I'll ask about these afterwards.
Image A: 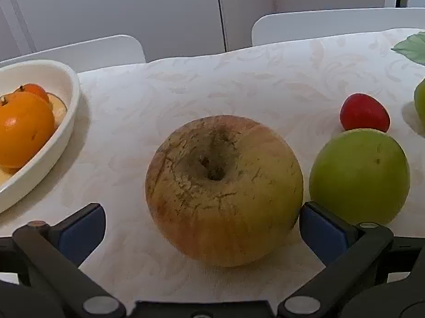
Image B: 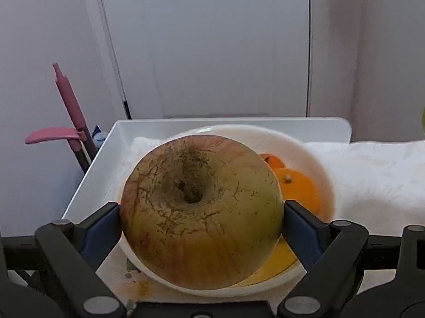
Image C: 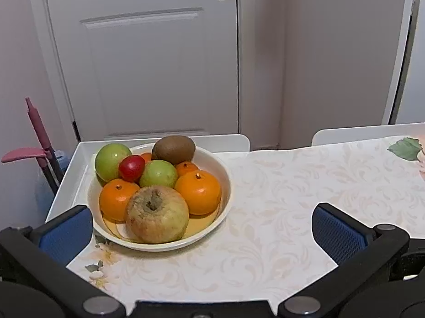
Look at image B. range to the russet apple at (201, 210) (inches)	4.8
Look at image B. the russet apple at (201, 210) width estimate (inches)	2.6
